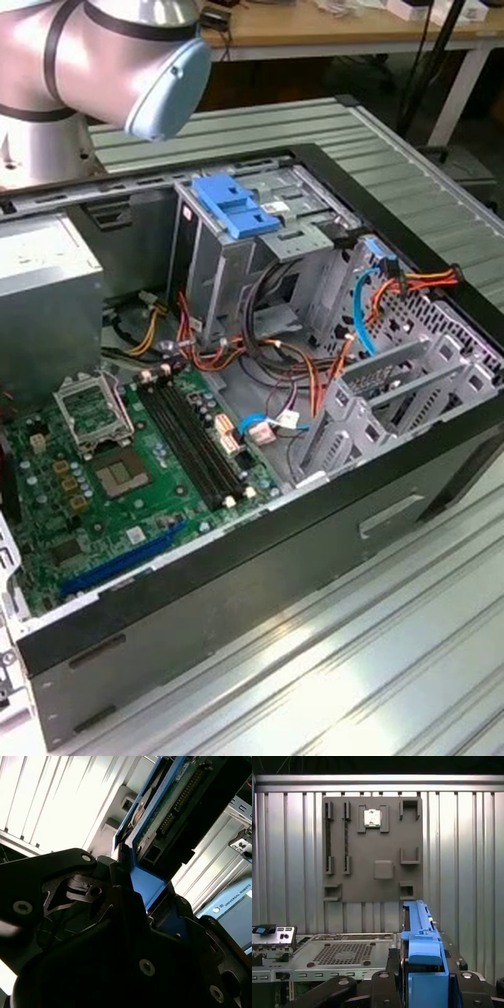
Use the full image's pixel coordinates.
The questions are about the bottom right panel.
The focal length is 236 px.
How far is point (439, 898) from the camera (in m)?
0.504
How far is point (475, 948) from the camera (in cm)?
50.8
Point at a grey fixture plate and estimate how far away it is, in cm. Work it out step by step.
Position in the image: (371, 847)
Endpoints: (373, 797), (373, 901)
Apparent size = 901 - 797 = 104 px
True size ≈ 21.6 cm
Depth = focal length * true size / apparent size = 236 * 21.6 / 104 = 49.0 cm
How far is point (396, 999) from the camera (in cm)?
8.9
